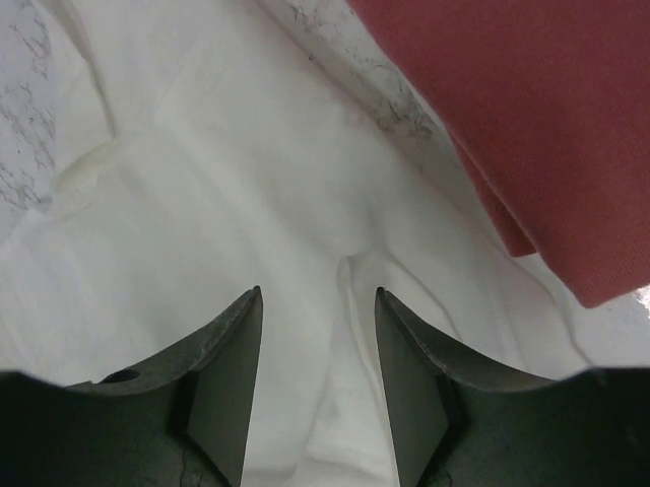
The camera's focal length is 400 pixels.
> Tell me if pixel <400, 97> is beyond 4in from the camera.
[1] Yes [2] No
1
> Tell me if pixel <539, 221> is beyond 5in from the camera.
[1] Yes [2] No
2
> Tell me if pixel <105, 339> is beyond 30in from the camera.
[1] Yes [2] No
2
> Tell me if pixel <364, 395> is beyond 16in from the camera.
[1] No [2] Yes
1
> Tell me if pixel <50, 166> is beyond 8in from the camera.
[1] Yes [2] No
1
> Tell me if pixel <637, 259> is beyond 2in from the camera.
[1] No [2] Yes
2
